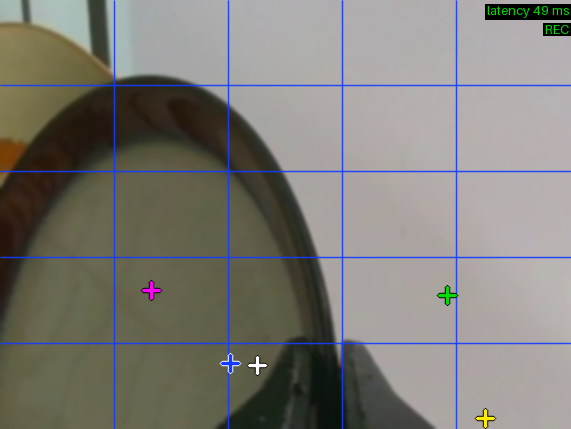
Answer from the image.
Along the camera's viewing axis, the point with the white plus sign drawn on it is 172 mm out.
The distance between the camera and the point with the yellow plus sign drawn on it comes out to 457 mm.
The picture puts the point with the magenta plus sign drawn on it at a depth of 205 mm.
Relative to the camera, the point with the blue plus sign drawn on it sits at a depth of 179 mm.
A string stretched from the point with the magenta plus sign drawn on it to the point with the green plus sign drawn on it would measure 298 mm.
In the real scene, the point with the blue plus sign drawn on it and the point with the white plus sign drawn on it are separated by 11 mm, point to point.
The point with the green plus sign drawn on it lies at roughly 456 mm from the camera.
